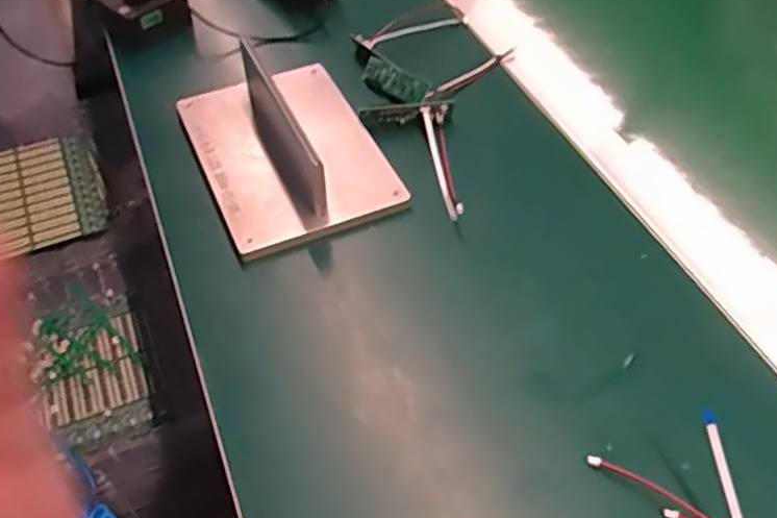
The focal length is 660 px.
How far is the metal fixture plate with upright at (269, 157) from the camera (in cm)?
55.0
